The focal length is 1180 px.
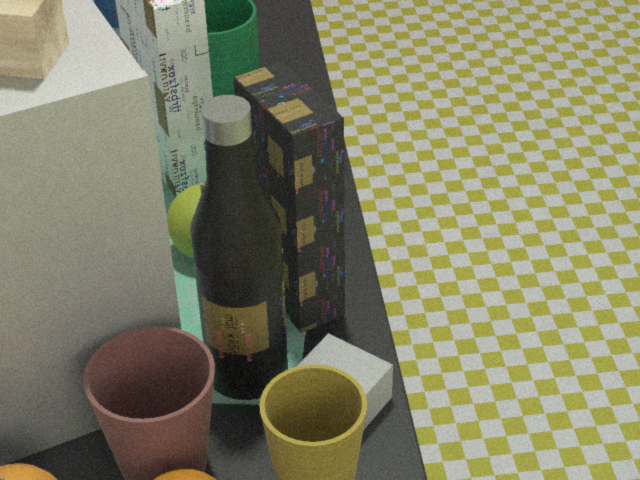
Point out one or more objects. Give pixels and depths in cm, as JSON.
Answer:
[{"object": "cup", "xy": [153, 389], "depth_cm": 80.1}]

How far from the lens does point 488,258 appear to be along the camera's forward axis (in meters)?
2.03

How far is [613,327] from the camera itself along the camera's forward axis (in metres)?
1.90

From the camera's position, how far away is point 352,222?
0.99 m

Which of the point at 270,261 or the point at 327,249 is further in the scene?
the point at 327,249

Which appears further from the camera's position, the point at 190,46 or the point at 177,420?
the point at 190,46

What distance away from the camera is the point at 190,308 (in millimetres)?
917

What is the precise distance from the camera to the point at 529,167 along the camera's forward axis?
222.4cm

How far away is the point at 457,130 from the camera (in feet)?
7.61

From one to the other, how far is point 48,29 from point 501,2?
2149 mm

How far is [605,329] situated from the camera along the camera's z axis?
6.217ft

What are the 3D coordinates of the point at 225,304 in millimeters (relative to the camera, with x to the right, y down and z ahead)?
(-63, 43, 784)

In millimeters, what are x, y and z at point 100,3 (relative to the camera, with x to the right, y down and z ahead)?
(-215, -231, 1153)

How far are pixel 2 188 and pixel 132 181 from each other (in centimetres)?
7.9

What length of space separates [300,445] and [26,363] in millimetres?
193

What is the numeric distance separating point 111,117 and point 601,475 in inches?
47.05

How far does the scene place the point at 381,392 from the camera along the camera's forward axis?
0.82 meters

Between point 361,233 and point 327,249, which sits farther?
point 361,233
